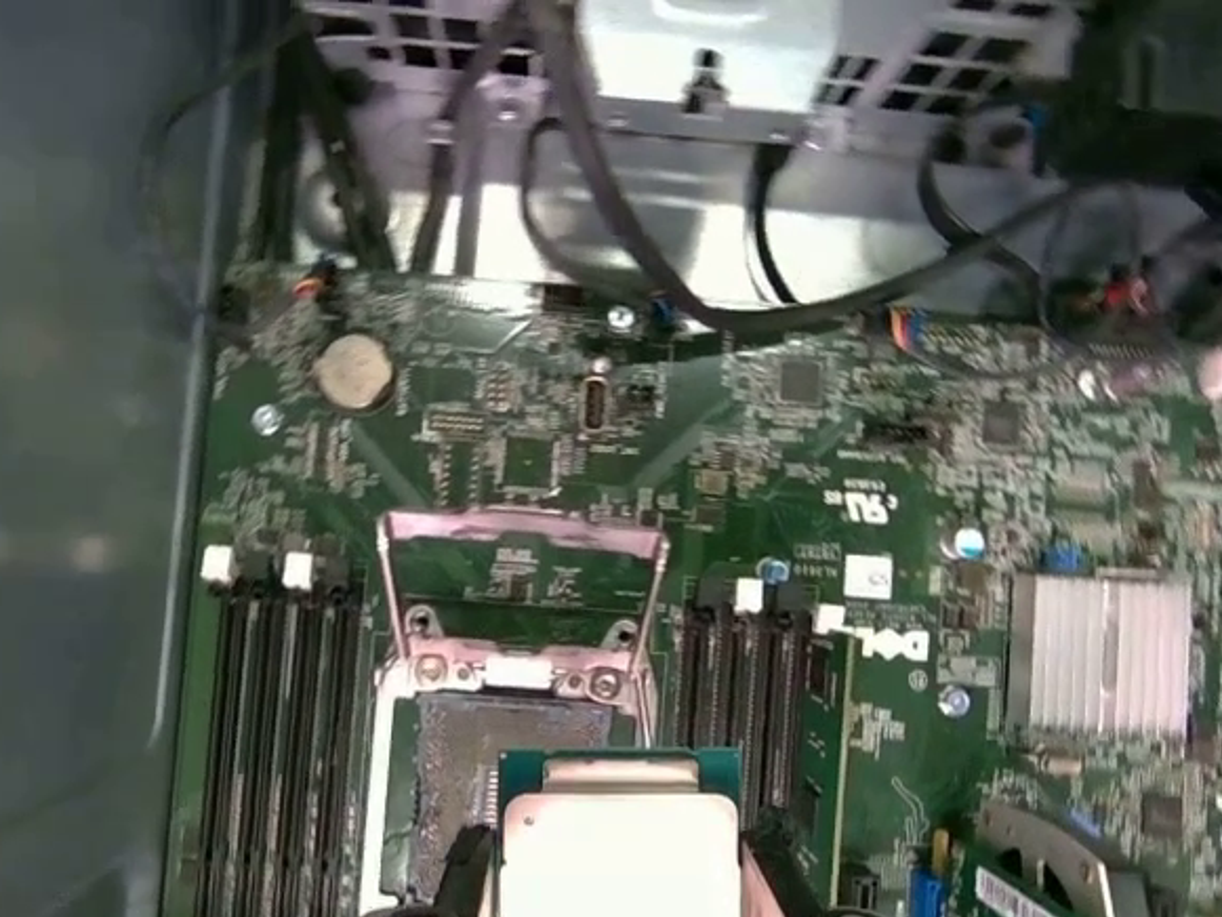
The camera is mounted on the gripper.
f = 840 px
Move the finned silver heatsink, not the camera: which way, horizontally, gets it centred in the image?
left
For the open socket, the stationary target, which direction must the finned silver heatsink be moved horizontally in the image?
left
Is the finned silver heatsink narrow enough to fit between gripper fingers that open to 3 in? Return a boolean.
true
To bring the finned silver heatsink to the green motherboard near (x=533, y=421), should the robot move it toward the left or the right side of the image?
left
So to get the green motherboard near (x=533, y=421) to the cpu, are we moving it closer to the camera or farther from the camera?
closer
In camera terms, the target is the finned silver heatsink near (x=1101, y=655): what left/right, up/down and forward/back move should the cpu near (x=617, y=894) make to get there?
right: 5.3 in / up: 1.1 in / forward: 3.0 in
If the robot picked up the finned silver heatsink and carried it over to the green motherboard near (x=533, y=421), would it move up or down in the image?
up
